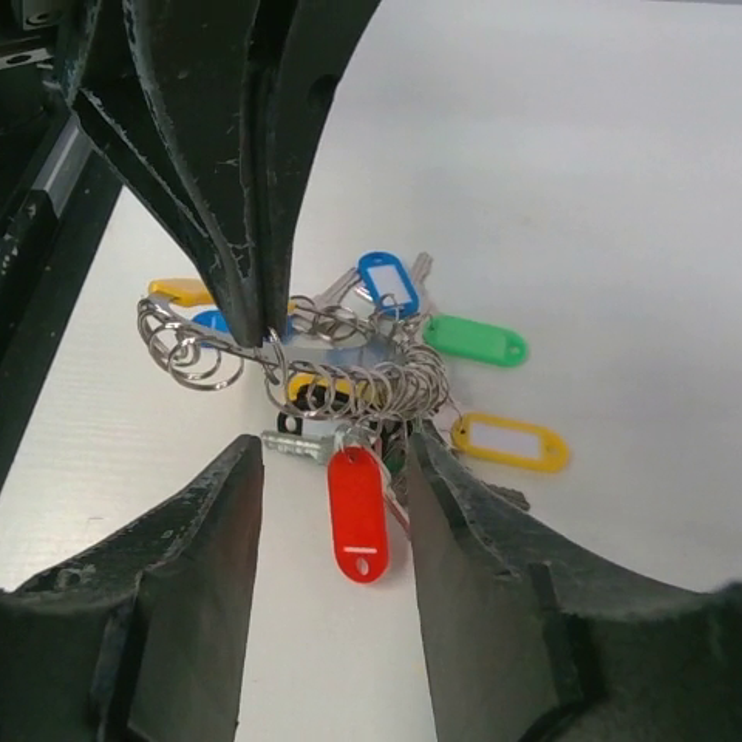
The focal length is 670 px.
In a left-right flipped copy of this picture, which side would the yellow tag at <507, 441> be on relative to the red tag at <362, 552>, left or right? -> left
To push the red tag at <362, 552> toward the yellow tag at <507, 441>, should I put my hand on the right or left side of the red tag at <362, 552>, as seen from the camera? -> left
